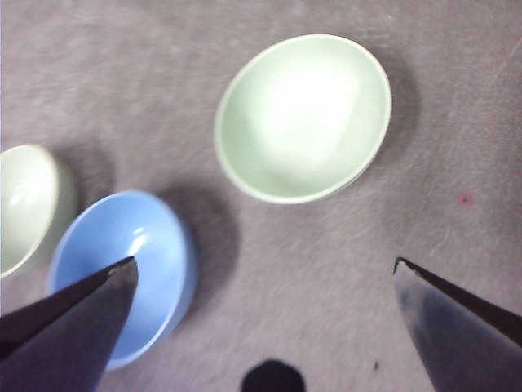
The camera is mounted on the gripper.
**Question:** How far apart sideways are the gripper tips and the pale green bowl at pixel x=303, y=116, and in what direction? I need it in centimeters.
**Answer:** 3.4 cm right

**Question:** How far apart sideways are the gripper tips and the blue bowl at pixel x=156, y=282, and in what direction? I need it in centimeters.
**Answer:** 10.4 cm left

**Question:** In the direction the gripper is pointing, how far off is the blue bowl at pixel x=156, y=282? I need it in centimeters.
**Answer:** 17.9 cm

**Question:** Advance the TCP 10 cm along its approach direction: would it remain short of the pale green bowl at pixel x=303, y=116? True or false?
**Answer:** true

